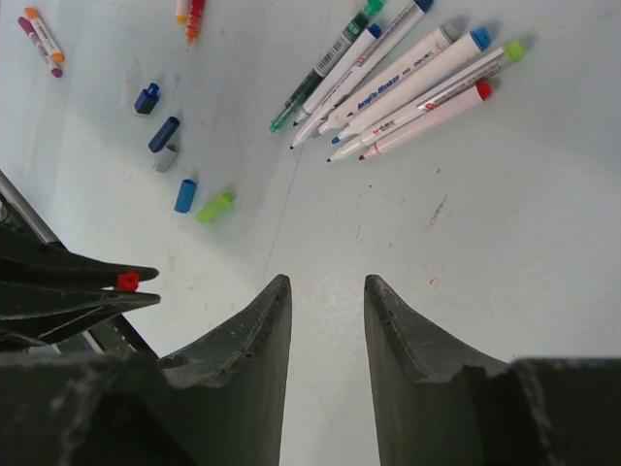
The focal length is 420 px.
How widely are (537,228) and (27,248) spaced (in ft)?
0.963

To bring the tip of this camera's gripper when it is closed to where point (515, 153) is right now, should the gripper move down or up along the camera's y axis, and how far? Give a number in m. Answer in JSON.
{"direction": "up", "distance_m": 0.060}

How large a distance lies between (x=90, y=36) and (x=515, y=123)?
48.8 cm

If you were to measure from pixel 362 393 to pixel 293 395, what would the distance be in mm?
65

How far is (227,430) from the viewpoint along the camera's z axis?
67 millimetres

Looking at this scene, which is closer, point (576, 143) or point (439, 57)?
point (576, 143)

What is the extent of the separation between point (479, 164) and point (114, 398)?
8.85 inches

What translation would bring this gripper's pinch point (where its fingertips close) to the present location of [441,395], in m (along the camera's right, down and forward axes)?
(0.009, 0.000, -0.103)

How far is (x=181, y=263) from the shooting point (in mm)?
406

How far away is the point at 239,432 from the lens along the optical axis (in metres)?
0.073

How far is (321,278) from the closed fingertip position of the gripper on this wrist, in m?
0.152

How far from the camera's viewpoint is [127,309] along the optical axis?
31.1 centimetres

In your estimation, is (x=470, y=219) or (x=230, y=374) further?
(x=470, y=219)

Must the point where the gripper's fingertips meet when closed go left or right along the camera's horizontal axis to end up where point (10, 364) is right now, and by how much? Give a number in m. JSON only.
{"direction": "left", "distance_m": 0.033}

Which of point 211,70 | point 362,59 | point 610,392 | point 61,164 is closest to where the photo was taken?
point 610,392

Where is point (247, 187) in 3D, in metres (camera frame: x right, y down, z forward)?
(-0.050, -0.037, 0.343)

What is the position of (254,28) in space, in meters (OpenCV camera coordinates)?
(-0.043, -0.160, 0.329)

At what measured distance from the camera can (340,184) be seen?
0.287 metres

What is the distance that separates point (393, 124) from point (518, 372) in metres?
0.232

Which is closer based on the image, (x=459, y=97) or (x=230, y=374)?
(x=230, y=374)

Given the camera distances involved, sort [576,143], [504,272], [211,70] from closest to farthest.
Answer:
[576,143], [504,272], [211,70]

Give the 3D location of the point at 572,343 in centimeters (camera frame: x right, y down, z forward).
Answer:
(13.2, 5.6, 20.3)

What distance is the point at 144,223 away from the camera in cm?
44.3

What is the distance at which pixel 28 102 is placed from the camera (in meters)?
0.618

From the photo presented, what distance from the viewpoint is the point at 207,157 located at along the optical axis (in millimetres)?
374

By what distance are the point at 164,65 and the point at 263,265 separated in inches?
8.82

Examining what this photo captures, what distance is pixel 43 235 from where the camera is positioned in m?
0.608
